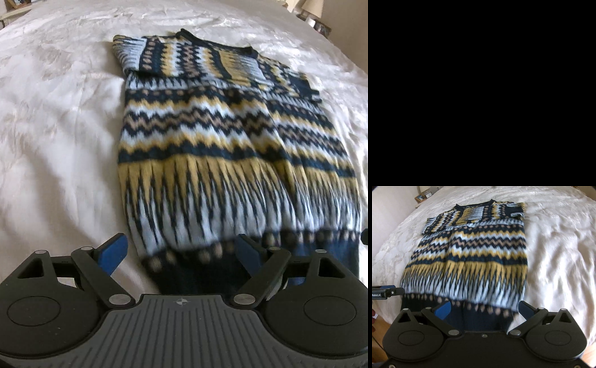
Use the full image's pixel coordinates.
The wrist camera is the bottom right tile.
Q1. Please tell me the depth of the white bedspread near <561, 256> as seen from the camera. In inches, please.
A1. approximately 7.3 inches

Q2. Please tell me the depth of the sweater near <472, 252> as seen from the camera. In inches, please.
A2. approximately 9.3 inches

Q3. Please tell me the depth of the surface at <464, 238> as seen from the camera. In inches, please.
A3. approximately 10.7 inches

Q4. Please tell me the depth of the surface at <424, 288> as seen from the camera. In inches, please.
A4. approximately 8.6 inches

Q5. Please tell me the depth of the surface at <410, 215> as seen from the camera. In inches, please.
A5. approximately 24.8 inches

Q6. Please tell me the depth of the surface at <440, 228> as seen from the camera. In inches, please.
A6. approximately 12.9 inches

